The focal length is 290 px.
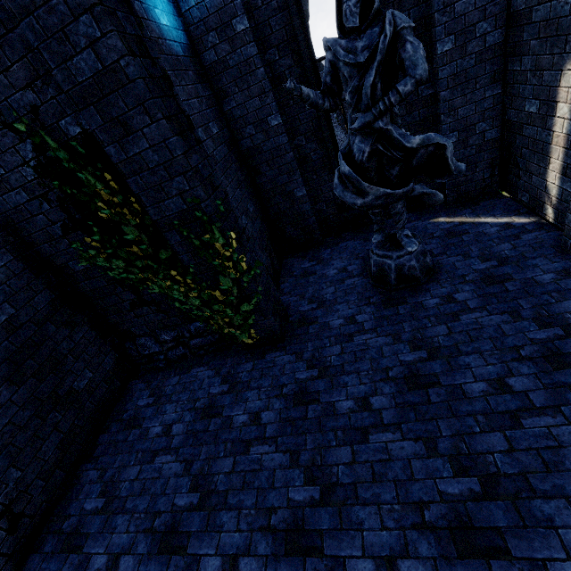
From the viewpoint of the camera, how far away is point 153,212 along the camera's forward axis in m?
3.64

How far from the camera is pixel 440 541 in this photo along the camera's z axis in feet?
7.88

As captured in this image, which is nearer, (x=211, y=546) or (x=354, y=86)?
(x=211, y=546)

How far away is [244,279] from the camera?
4.12m

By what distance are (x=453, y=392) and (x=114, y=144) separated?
475 centimetres

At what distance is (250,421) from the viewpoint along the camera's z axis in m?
3.96

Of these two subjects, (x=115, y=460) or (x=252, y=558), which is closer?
(x=252, y=558)

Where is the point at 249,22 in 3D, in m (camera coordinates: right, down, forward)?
(-0.62, -4.50, 4.89)

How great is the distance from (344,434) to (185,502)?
2.09 metres

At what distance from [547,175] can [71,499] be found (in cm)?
874

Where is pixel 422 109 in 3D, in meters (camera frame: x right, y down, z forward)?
(2.64, -3.39, 5.50)

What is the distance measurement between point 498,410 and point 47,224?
624cm

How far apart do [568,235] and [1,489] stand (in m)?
8.28

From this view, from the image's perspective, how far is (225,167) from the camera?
5.13 metres

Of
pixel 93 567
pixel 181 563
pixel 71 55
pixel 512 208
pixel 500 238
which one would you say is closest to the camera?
pixel 71 55

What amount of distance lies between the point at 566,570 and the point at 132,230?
5.39 m

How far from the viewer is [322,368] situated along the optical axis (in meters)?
4.21

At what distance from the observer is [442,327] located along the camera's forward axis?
3994 millimetres

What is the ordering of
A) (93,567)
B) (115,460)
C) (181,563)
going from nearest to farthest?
(181,563) → (93,567) → (115,460)

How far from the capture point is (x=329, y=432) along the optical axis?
3.45m

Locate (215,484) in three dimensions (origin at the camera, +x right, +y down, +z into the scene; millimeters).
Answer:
(-850, 2411, 3467)

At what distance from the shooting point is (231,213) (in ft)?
13.5
